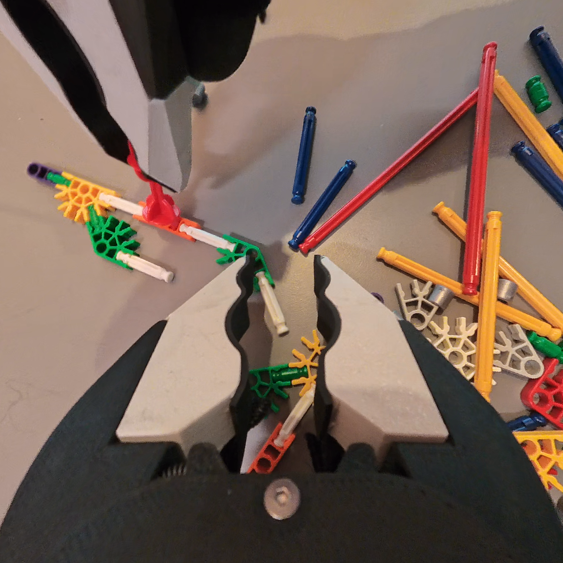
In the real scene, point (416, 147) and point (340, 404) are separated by 14.2cm, point to point.
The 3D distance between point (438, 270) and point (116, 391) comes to 14.3cm.
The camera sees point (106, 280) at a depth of 16.9cm.
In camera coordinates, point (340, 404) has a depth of 6.7cm.
